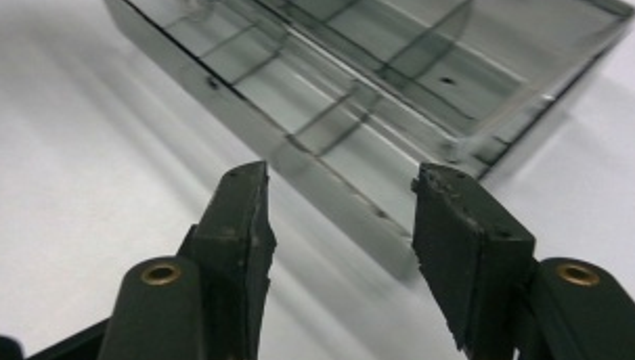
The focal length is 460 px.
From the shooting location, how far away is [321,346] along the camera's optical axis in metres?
0.152

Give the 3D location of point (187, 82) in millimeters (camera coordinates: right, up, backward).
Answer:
(-55, 41, -191)

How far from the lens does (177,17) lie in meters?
0.239

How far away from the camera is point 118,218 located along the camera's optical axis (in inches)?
7.09

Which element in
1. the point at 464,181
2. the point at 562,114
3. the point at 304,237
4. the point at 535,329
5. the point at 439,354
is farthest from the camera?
the point at 562,114

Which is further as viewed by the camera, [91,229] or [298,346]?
[91,229]

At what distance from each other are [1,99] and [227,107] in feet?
0.426

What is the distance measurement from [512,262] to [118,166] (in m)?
0.170

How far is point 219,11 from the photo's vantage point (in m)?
0.243

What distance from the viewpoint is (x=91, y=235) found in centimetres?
17.6

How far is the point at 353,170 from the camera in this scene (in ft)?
0.618

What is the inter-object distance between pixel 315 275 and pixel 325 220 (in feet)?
0.073

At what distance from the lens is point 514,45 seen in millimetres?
205

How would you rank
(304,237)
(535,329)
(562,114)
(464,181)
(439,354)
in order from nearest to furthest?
1. (535,329)
2. (464,181)
3. (439,354)
4. (304,237)
5. (562,114)

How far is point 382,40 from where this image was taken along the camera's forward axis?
228mm

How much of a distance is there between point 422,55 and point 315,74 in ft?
0.164

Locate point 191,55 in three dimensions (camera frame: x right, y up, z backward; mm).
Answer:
(-46, 45, -163)

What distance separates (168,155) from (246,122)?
49 mm

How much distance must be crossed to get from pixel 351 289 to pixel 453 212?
0.089 m

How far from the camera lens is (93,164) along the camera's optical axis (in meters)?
0.195

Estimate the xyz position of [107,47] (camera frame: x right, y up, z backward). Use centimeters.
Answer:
(-11.0, 7.0, -23.5)

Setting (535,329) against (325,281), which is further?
(325,281)

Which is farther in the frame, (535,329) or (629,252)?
(629,252)
